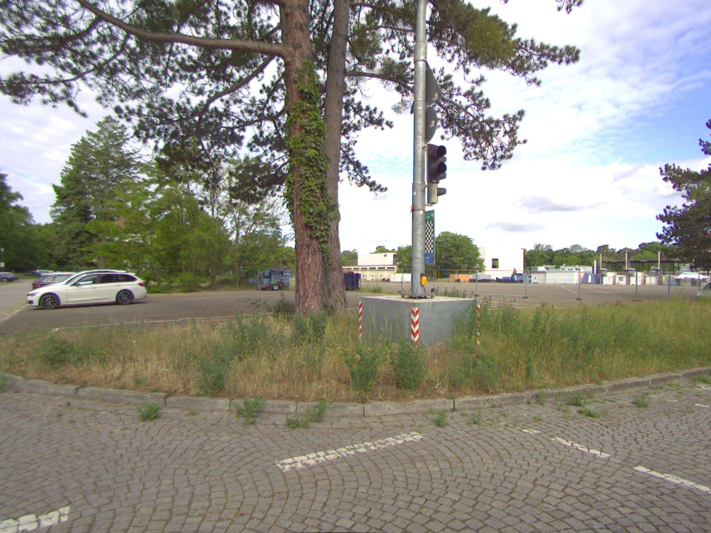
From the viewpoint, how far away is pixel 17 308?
17796mm

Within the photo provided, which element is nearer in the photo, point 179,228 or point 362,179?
point 362,179

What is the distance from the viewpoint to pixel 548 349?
6683 millimetres

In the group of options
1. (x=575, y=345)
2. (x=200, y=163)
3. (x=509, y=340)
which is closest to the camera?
(x=575, y=345)

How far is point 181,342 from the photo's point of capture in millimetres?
7192

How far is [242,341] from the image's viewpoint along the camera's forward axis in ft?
21.6

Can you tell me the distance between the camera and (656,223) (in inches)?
1458

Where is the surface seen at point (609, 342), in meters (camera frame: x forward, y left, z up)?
(7.51, -4.27, -1.22)

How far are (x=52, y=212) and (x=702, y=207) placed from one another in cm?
9007

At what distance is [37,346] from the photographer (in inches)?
277

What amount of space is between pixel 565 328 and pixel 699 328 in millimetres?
5661

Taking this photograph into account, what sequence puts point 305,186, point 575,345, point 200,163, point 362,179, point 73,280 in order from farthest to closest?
point 73,280 > point 362,179 > point 200,163 > point 305,186 > point 575,345

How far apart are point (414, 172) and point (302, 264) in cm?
338

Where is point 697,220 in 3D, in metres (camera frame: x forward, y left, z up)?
(33.53, -25.34, 3.25)

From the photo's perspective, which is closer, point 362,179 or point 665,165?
point 362,179

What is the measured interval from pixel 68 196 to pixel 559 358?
8976 centimetres

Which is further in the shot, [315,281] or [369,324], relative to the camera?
[315,281]

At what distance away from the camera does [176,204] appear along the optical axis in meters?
29.6

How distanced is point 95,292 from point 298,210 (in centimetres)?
1374

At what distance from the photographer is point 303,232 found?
9.39 metres

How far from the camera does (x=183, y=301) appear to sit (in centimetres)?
1855

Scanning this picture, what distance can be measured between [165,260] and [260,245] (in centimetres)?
664

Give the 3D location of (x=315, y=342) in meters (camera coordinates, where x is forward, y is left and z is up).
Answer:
(7.14, 0.66, -1.20)
